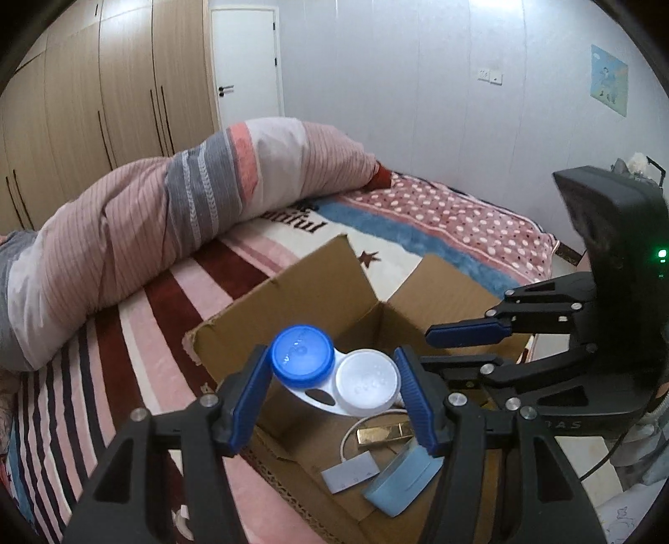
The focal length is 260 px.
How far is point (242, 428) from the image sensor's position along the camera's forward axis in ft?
0.23

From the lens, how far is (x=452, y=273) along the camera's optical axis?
219 millimetres

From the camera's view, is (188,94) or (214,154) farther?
(188,94)

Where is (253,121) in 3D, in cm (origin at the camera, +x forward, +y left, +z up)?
(47.5, 18.1, 36.4)

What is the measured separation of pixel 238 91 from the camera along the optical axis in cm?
193.9

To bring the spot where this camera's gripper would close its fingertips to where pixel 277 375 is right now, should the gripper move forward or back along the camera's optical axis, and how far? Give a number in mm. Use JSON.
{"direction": "back", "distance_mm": 22}

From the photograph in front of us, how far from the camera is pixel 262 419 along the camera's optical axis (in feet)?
0.60

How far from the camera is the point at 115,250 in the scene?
0.34 m

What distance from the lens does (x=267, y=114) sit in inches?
92.11

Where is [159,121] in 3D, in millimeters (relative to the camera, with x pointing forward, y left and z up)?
(1233, 1236, 1150)

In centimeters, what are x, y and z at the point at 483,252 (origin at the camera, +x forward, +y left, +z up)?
(45.1, -30.3, 6.1)

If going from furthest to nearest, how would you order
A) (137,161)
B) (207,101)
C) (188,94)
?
(207,101), (188,94), (137,161)

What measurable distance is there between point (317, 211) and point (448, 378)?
0.54 m

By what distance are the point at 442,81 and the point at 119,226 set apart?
6.399 feet

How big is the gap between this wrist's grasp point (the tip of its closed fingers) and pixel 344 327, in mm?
78

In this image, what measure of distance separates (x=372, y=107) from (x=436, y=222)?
71.20 inches

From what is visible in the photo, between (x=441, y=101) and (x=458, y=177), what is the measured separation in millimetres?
592

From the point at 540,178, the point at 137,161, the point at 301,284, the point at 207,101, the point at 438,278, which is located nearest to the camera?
the point at 301,284

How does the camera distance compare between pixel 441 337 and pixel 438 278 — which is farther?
pixel 438 278

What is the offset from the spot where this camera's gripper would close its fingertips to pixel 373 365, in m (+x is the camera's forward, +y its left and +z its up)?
(-0.023, -0.018, -0.001)

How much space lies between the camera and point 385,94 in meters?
1.61

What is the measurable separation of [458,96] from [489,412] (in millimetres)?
1940

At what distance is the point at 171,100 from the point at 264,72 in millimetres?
1312

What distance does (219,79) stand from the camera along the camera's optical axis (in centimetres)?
171.5

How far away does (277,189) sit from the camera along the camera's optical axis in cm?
52.1

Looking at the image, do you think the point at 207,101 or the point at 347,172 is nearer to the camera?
the point at 347,172

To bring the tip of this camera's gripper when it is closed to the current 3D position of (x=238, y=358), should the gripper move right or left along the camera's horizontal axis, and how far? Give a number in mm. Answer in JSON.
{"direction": "left", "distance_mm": 63}
